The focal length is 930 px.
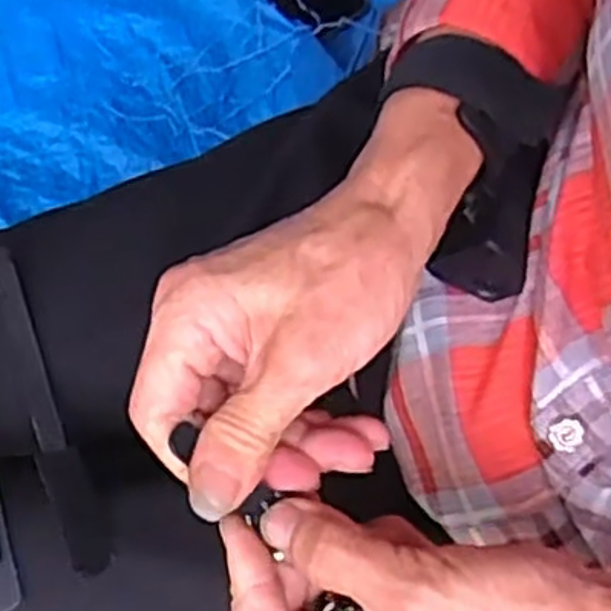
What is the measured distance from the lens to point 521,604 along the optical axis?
0.263 m

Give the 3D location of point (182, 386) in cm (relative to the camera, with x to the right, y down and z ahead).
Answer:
(-3.8, 2.5, 28.2)

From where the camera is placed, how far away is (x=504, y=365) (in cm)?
35.8

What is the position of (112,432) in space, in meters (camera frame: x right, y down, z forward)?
(-0.087, 0.057, 0.414)

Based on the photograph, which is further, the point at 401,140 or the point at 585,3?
the point at 585,3

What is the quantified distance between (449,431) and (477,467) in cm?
1.8

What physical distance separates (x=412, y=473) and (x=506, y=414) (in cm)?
5.6

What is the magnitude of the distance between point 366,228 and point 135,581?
0.185 m

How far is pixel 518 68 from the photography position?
32.1cm

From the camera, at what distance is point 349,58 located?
0.817m

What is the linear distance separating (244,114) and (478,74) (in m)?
0.563

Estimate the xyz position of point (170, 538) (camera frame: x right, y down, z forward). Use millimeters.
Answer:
(-57, 97, 384)

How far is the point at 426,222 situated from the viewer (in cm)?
29.6

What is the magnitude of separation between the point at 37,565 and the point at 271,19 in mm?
622

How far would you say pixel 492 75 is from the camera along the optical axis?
0.317m

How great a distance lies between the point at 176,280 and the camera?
277 mm

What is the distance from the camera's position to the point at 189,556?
0.382 metres

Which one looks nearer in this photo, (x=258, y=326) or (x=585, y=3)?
(x=258, y=326)

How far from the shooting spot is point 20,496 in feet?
1.221

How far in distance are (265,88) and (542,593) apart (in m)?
0.664

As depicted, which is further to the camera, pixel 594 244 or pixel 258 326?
pixel 594 244
